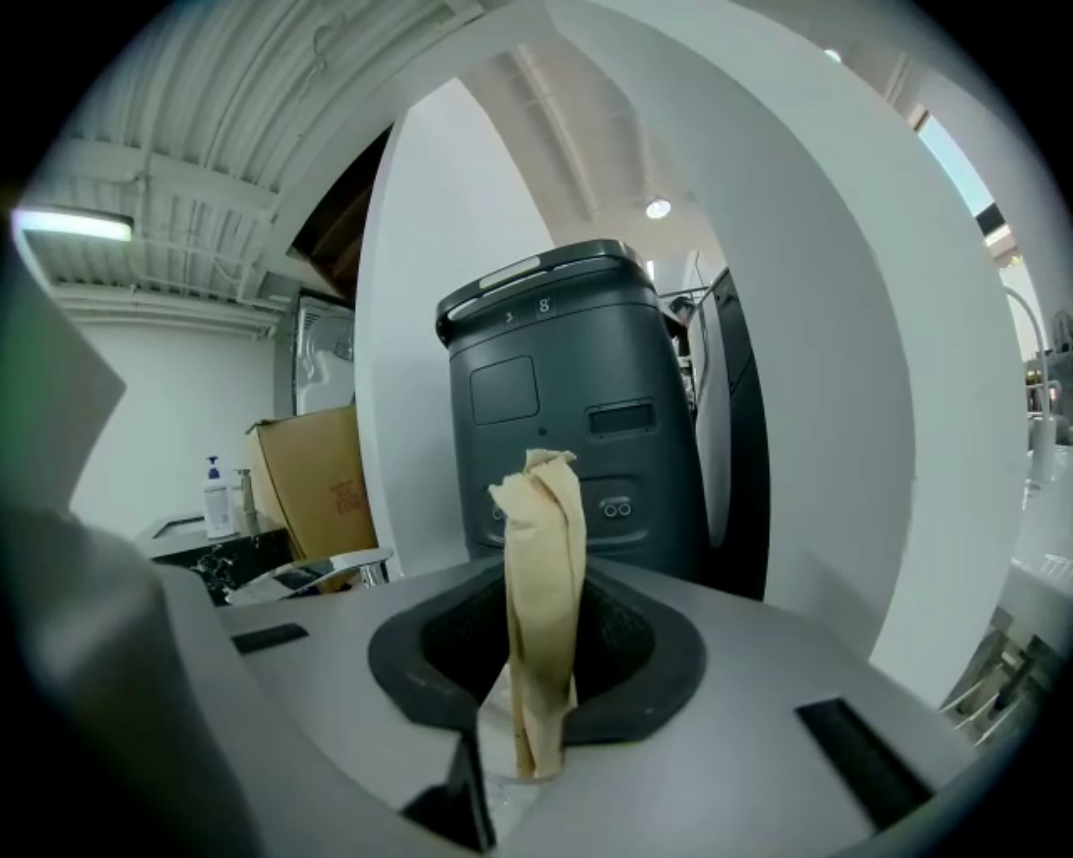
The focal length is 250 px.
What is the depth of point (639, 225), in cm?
434.7
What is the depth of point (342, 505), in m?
0.570
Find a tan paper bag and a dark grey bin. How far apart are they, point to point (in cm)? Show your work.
Tan paper bag: pixel (545, 587), depth ≈ 8.3 cm
Dark grey bin: pixel (569, 421), depth ≈ 46.3 cm
Offset in the image plane ≈ 9.0 cm
Depth offset = 46.3 − 8.3 = 38.0 cm
Total distance = √(offset in the image plane² + depth offset²) = √(9.0² + 38.0²) = 39.1 cm
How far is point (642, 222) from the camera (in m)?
4.295
